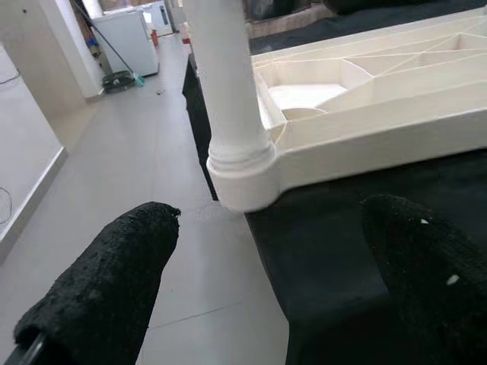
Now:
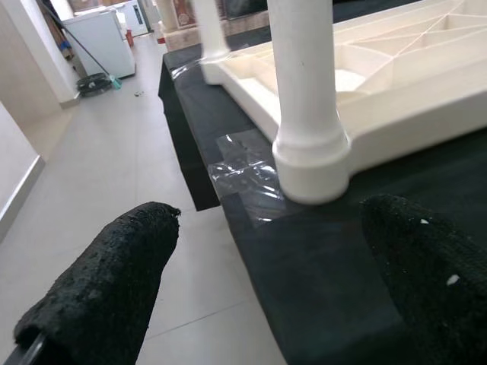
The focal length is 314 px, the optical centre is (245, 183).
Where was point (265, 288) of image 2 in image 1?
[274, 263]
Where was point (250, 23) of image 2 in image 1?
[273, 26]
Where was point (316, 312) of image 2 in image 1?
[318, 284]
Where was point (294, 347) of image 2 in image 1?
[296, 312]
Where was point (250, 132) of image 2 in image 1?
hidden
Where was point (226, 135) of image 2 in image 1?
hidden
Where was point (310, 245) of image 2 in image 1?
[316, 230]
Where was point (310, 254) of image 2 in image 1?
[316, 237]
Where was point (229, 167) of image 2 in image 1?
hidden
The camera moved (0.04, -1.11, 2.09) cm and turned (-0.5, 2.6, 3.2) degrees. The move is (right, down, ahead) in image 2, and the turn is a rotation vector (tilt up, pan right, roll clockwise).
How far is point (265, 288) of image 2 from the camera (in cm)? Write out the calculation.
Match in image 1: (274, 263)
Lens distortion: small
With the camera's turn undone = (274, 263) rotated by (0.5, -2.6, -3.2) degrees = (264, 258)
Parallax in y = 258 - 288 = -30 px
Pixels from centre = 258 - 183 = 75 px
Depth = (focal length * move down - pixels from centre * move ahead) / parallax = (314 * (-1.11) - 75 * 2.09) / (-30) = (-348.54 - 156.75) / (-30) = -505.29 / (-30) = 16.8 cm
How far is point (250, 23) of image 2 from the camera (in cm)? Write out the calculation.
Match in image 1: (273, 26)
Lens distortion: small
With the camera's turn undone = (273, 26) rotated by (0.5, -2.6, -3.2) degrees = (250, 22)
Parallax in y = 22 - 23 = -1 px, too small to triangulate
Depth ~ 106.7 cm
